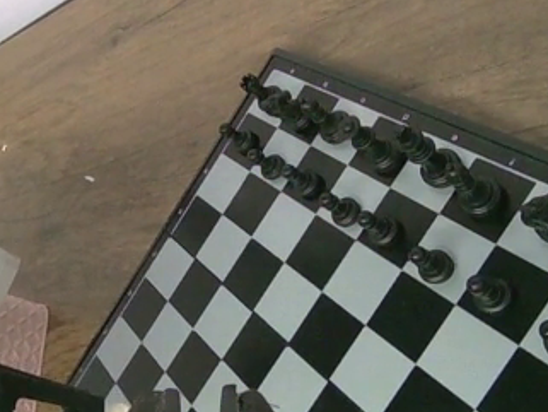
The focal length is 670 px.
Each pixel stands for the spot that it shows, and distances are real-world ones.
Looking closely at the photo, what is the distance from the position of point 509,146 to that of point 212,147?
0.703 ft

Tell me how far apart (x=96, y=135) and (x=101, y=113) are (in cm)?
2.2

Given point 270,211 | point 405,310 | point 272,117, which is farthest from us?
point 272,117

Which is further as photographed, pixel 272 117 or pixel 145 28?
pixel 145 28

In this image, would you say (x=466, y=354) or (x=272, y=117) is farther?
(x=272, y=117)

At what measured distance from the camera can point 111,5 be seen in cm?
64.2

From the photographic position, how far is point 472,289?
0.923ft

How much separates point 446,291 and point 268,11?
0.27 meters

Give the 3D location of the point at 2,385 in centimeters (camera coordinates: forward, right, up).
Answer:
(31.3, -13.3, -8.8)

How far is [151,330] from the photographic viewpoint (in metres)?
0.42

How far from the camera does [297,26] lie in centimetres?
46.1

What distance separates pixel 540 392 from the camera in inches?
10.76

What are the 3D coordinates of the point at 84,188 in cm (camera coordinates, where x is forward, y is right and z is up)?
(55.4, -16.2, 1.5)

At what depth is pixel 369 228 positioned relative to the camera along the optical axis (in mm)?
325

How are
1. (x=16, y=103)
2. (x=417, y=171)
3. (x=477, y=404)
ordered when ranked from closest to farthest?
(x=477, y=404) < (x=417, y=171) < (x=16, y=103)

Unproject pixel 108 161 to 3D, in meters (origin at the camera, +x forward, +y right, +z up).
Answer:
(0.545, -0.139, 0.037)

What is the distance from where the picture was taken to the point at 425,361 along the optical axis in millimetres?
304

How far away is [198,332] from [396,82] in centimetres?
18.4

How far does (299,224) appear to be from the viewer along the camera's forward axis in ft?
1.23

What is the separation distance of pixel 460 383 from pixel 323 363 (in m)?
0.07

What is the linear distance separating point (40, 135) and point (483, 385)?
1.624ft

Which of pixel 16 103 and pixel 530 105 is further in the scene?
pixel 16 103

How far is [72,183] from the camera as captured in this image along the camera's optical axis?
1.868 feet
